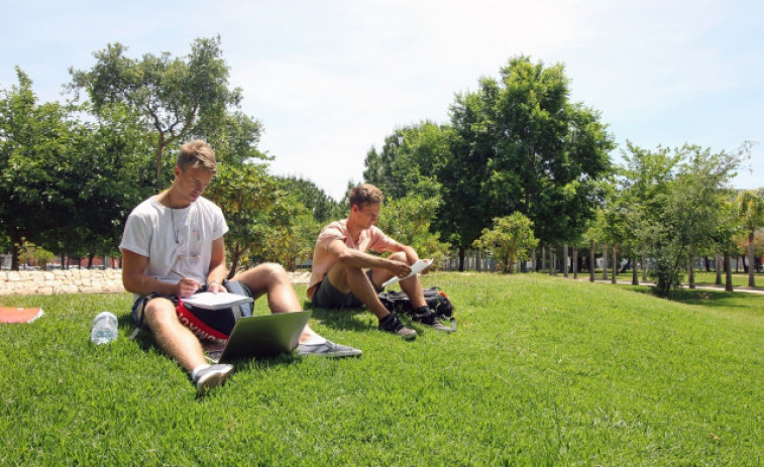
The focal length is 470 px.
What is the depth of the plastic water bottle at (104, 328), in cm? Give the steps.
Opposite edges: (104, 311), (104, 344)
Actual size: about 25.2 cm
Size in pixels = 344 - 311 = 33 px
Distance = focal length * actual size / size in pixels = 470 * 25.2 / 33 = 358.9 cm
